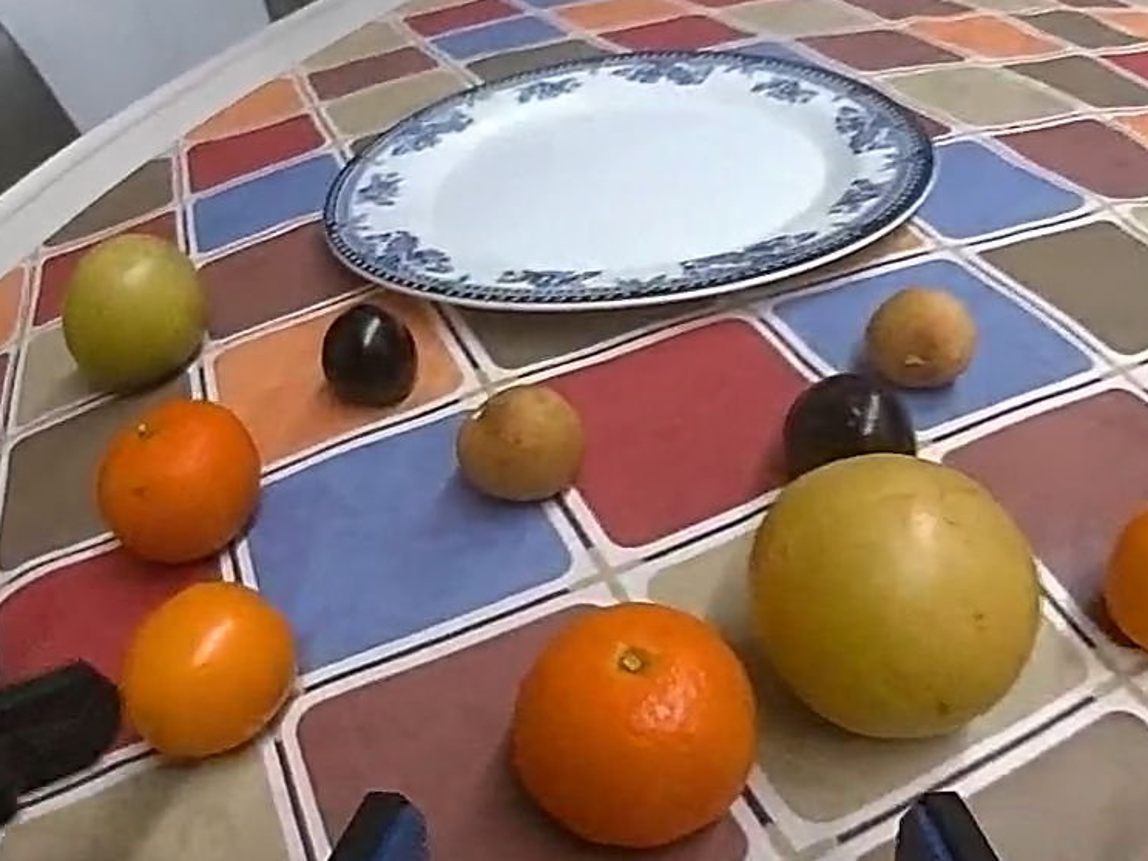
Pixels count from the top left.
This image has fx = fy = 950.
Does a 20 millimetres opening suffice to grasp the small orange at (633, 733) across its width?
No.
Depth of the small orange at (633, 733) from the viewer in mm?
139 millimetres.
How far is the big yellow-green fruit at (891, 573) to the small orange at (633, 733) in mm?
46 millimetres.
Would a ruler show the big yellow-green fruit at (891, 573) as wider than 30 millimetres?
Yes.
